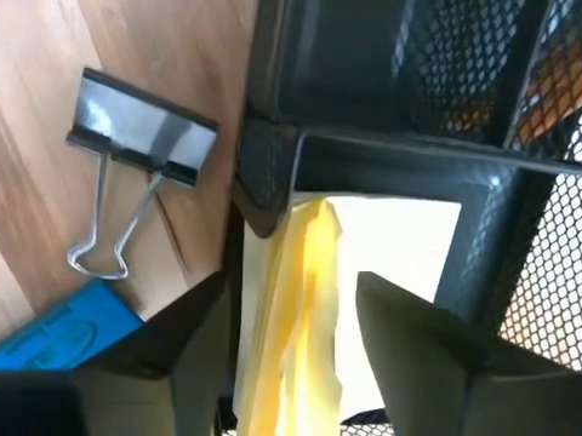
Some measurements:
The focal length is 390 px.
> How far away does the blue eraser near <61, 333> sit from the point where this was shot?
0.104 metres
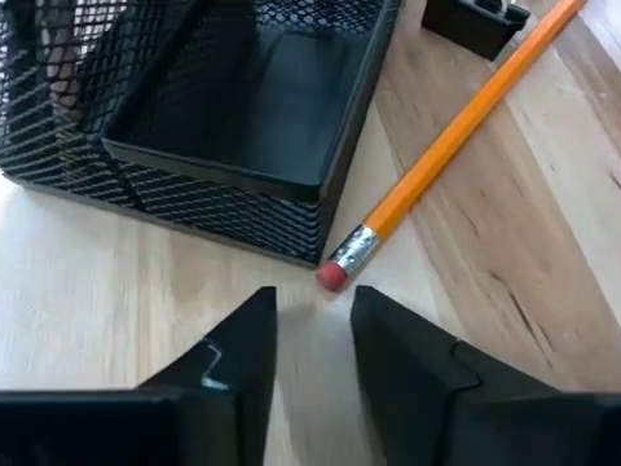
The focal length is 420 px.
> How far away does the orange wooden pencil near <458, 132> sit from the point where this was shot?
0.119 metres
